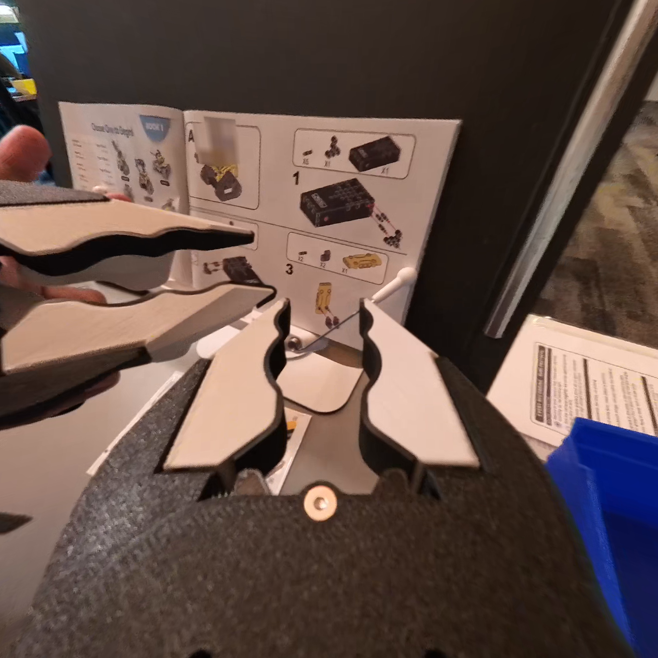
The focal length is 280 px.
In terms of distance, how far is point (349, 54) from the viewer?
137 millimetres

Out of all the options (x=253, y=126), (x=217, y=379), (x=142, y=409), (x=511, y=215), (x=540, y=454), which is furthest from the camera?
(x=142, y=409)

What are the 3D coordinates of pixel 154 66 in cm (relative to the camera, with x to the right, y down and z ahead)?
(-11.8, -17.8, 18.7)

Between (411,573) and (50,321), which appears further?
(50,321)

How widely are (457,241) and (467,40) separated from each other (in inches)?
3.23

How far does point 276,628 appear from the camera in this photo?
0.039 metres

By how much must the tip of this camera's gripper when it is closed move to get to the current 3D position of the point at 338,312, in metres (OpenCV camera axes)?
(0.006, 0.003, 0.037)

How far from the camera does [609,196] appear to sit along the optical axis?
7.391ft

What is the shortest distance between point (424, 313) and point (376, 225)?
0.059 metres

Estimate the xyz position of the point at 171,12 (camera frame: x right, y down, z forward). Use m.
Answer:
(-0.097, -0.194, 0.169)

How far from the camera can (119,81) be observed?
204 mm

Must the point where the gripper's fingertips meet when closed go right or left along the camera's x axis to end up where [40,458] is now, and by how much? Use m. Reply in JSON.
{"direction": "left", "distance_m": 0.301}

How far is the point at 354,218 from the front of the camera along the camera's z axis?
0.533 feet

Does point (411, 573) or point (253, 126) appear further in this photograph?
point (253, 126)

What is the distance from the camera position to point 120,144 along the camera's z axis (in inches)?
8.80

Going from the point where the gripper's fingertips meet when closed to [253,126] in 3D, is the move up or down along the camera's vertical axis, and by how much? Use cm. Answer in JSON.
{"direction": "up", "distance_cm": 11.1}

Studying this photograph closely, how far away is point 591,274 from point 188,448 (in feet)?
7.203

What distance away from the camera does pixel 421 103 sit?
132 mm

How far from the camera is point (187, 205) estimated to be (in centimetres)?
21.7

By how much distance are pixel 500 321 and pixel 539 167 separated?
0.238 feet

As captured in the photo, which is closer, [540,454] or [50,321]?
[50,321]

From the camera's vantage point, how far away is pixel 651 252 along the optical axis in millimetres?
1711

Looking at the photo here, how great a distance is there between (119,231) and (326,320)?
0.401 ft

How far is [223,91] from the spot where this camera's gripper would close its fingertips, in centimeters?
14.9

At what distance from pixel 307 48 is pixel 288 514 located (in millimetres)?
203

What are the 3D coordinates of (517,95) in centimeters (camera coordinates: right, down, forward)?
(8.0, -9.9, 11.7)

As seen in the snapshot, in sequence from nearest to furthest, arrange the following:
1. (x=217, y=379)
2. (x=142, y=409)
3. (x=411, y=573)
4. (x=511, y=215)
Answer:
(x=411, y=573), (x=217, y=379), (x=511, y=215), (x=142, y=409)
